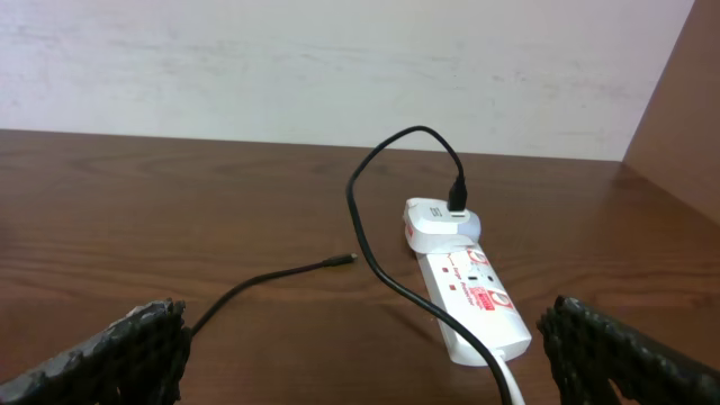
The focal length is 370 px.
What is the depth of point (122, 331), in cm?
7.4
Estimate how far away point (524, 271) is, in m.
0.377
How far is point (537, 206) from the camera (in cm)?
49.5
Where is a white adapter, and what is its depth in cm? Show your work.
Location: (441, 231)
Edges: (406, 225), (479, 225)
Size in the image = 479 - 406 = 73 px
Physical size: about 6.9 cm
Depth = focal length * physical size / size in the image = 370 * 6.9 / 73 = 35.0 cm
